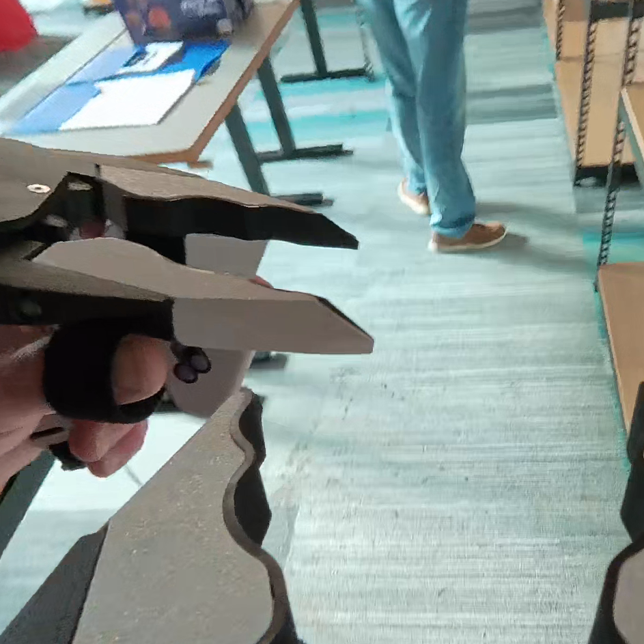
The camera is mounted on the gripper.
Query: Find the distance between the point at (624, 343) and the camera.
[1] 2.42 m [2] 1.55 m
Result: 2
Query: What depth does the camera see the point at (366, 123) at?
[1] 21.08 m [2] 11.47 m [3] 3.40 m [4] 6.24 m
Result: 3
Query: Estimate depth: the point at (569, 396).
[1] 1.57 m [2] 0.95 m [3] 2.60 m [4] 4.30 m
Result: 1
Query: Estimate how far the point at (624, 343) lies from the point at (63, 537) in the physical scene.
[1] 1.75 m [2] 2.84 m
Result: 1
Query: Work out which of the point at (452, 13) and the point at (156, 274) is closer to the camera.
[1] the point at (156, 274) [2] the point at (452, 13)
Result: 1
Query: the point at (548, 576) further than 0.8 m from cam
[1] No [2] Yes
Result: 2
